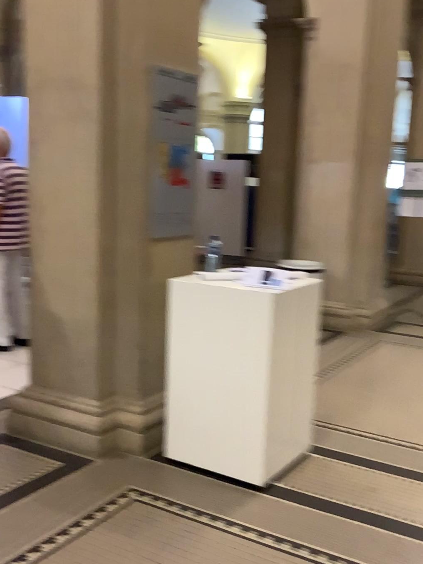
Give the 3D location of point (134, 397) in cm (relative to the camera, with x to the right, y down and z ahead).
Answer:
(-43, 64, 370)

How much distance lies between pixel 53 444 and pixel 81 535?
99cm

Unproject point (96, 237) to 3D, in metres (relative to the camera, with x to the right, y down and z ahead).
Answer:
(-0.61, -0.23, 3.56)

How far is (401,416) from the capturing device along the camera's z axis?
438 centimetres

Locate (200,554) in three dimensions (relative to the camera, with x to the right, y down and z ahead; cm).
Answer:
(-4, 111, 269)

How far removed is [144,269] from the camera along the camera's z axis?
3.66 metres

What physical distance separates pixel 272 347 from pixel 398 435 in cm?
138

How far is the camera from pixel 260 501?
10.4 feet

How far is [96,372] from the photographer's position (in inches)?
144

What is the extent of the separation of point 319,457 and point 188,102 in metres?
2.11

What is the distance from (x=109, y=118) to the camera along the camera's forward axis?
3.51 meters

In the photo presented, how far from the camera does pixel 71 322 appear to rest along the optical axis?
146 inches

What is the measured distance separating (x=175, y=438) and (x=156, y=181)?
4.59 feet

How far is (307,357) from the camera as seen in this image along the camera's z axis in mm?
3478

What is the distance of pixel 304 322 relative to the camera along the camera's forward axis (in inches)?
133

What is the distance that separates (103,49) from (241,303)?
4.89ft

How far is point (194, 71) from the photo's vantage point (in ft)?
12.4
